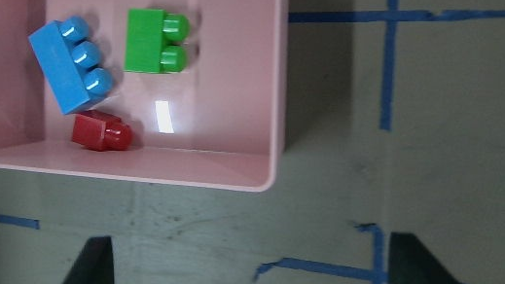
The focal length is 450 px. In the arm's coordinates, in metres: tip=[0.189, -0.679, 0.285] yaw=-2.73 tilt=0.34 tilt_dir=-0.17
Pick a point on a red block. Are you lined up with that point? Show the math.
Red block: pixel (99, 130)
Where the gripper would land: (314, 162)
Gap right in the image ~ -0.212 m
Gap up in the image ~ 0.032 m
Image right, in the arm's axes = (cos(yaw), sin(yaw)) = (cos(-2.73), sin(-2.73)) = (-0.916, -0.400)
Image up, in the arm's axes = (-sin(yaw), cos(yaw)) = (0.400, -0.916)
Move = gap right * image right + gap up * image up = -0.212 * (-0.916, -0.400) + 0.032 * (0.400, -0.916) = (0.207, 0.055) m
Goal = tip + move = (0.189, -0.679) + (0.207, 0.055) = (0.396, -0.624) m
Length of the move = sqrt(0.207**2 + 0.055**2) = 0.214 m
Lined up (within 0.02 m)? 0.214 >= 0.02, so no
